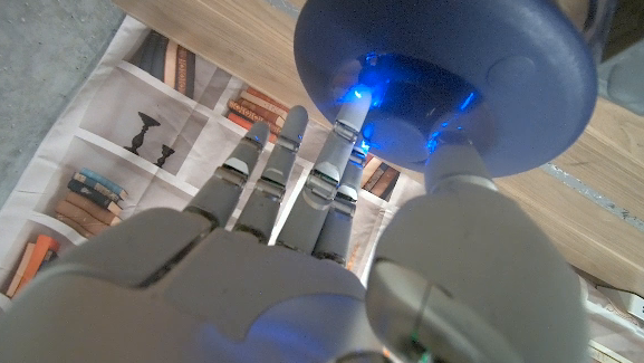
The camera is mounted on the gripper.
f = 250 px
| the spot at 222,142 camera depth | 20.8 inches |
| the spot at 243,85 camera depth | 21.8 inches |
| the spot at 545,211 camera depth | 17.8 inches |
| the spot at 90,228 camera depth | 18.2 inches |
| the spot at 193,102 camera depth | 21.0 inches |
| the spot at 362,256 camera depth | 21.3 inches |
